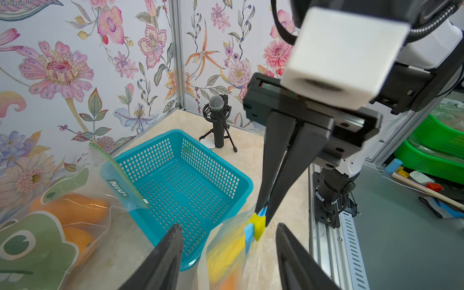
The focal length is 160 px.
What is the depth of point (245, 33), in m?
0.682
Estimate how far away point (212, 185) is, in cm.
54.0
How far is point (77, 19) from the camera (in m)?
0.426
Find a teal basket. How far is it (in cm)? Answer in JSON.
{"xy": [185, 180], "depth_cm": 54.6}
